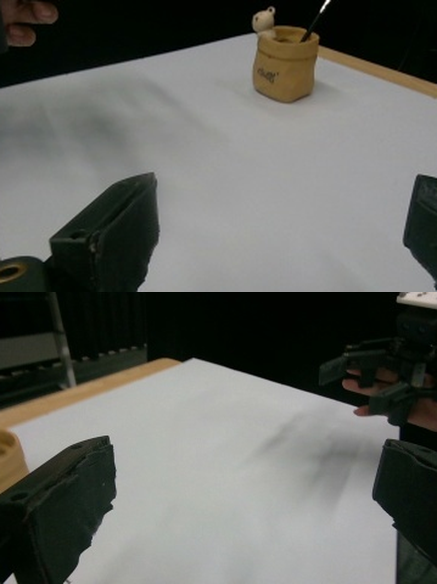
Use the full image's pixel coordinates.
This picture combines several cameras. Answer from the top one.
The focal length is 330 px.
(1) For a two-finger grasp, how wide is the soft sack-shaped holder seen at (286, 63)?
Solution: ~7.7 cm
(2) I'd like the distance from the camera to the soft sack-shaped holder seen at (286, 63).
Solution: ~39.5 cm
